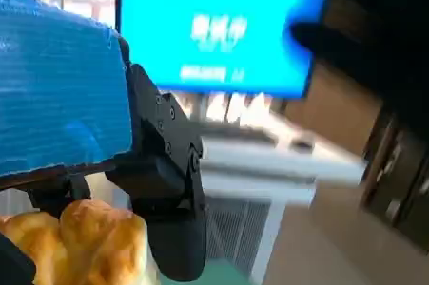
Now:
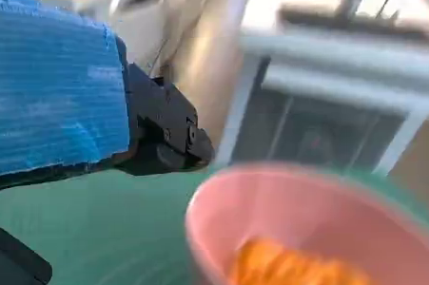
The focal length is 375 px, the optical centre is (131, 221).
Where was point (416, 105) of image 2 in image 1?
[274, 195]
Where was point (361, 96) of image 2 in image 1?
[226, 189]
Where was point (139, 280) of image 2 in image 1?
out of view
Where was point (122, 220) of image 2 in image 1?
out of view
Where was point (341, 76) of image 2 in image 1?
[203, 172]
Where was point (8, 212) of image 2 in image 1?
out of view
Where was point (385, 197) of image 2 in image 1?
out of view
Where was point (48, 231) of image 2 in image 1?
out of view
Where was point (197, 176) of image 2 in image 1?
out of view
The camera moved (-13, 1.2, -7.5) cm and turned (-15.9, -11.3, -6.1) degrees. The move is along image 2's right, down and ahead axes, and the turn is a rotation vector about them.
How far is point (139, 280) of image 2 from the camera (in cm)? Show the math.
Same point in image 1: out of view, so can't triangulate
Depth by eye: about 34.8 cm
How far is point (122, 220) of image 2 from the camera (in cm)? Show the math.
Same point in image 1: out of view, so can't triangulate
Depth by eye: about 40.9 cm
